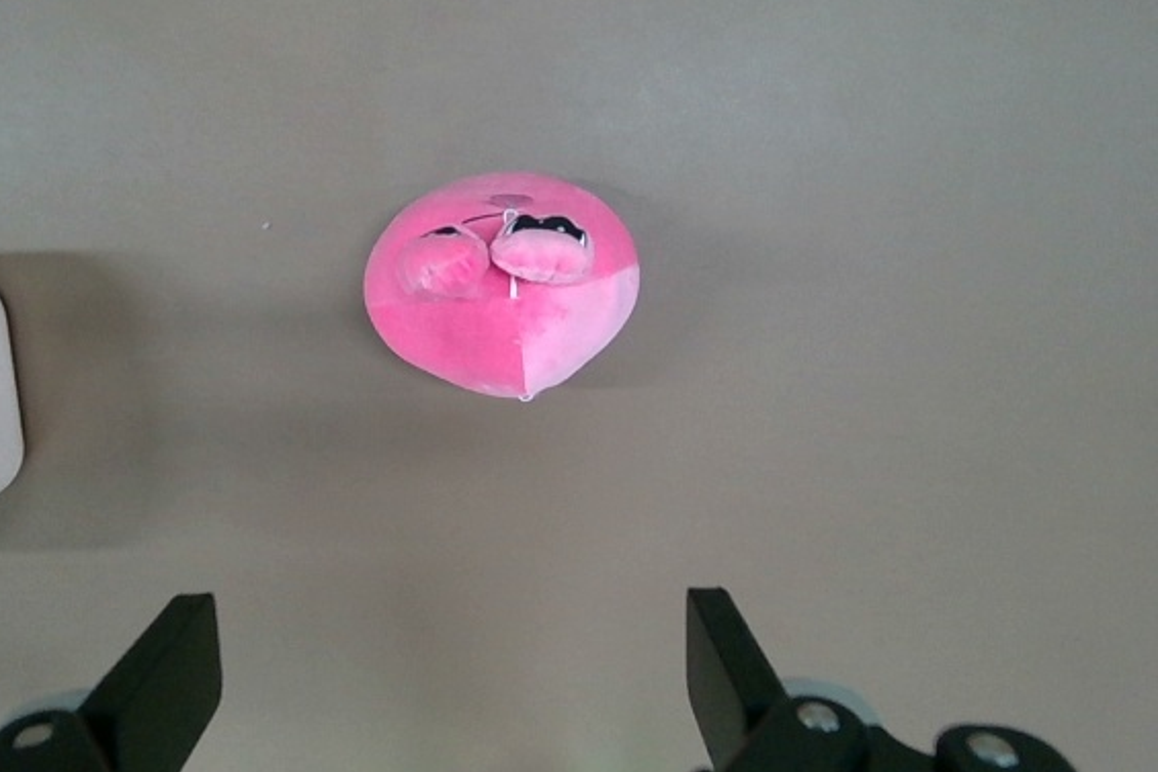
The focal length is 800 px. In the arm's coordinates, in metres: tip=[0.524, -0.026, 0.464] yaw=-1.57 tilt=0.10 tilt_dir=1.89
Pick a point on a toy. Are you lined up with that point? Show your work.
Toy: pixel (503, 283)
Spot straight below the gripper: (532, 336)
Offset right in the image ≈ -0.017 m
Offset up in the image ≈ 0.034 m
Image right, in the arm's axes = (cos(yaw), sin(yaw)) = (cos(-1.57), sin(-1.57)) = (0.001, -1.000)
Image up, in the arm's axes = (-sin(yaw), cos(yaw)) = (1.000, 0.001)
Move = offset right · image right + offset up · image up = -0.017 · (0.001, -1.000) + 0.034 · (1.000, 0.001) = (0.034, 0.017) m
New position = tip + move = (0.524, -0.026) + (0.034, 0.017) = (0.558, -0.009) m
Distance to move = √(0.034² + 0.017²) = 0.038 m
Lined up (within 0.02 m)? 0.038 ≥ 0.02, so no
